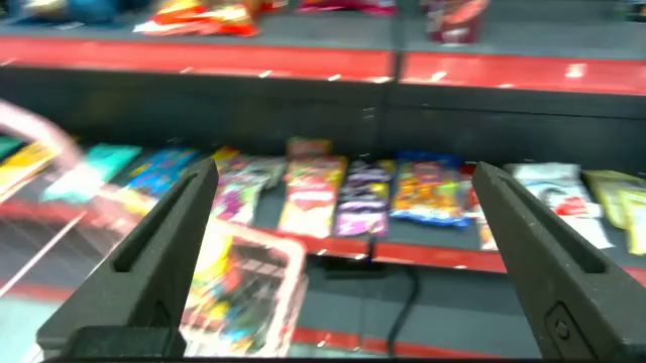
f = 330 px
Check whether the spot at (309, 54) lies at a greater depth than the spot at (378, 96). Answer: no
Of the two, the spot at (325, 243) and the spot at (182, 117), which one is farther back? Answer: the spot at (182, 117)
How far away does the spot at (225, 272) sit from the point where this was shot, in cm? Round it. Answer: around 37 cm
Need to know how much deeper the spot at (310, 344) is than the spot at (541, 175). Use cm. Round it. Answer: around 23 cm
